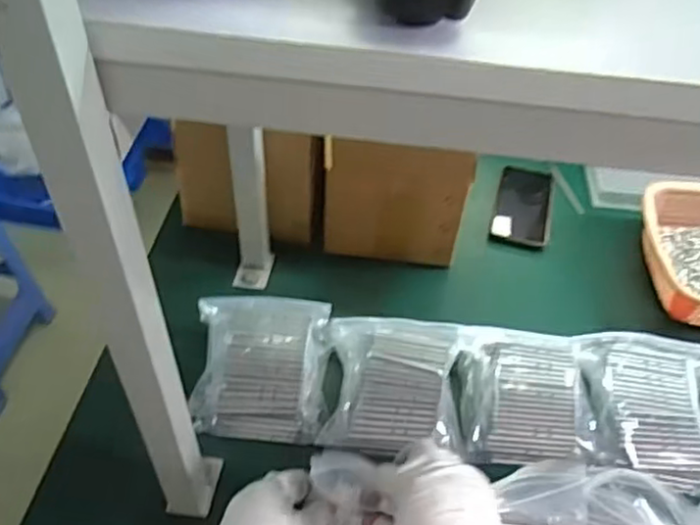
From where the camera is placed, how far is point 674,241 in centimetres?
91.4

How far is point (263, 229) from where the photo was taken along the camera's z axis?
2.612 feet

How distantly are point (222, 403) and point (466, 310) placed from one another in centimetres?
35.0

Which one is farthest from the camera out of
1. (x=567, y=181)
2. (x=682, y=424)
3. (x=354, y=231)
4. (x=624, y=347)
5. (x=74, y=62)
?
(x=567, y=181)

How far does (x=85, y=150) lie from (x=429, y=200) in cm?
49.0

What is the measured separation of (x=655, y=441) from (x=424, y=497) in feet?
1.07

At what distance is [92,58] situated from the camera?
32.2 centimetres

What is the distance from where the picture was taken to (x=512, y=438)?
651mm

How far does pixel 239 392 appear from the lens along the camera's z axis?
66.9 cm

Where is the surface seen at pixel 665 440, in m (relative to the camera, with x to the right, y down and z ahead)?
(0.309, 0.175, 0.663)

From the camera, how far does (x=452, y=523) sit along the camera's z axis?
0.43 meters

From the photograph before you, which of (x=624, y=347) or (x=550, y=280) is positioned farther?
(x=550, y=280)

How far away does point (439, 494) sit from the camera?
17.89 inches

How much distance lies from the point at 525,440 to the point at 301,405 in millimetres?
220

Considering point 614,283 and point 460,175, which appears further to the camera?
point 614,283

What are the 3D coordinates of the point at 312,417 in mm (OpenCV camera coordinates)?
(-38, 155, 674)

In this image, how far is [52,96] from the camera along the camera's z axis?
30.6 cm

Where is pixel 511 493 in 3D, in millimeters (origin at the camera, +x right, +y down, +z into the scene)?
(129, 184, 540)

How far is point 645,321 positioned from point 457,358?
273 mm

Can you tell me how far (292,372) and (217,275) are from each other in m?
0.26

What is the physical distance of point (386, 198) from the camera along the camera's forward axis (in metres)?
0.79

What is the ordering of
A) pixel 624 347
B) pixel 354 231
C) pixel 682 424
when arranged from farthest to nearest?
pixel 354 231 > pixel 624 347 > pixel 682 424
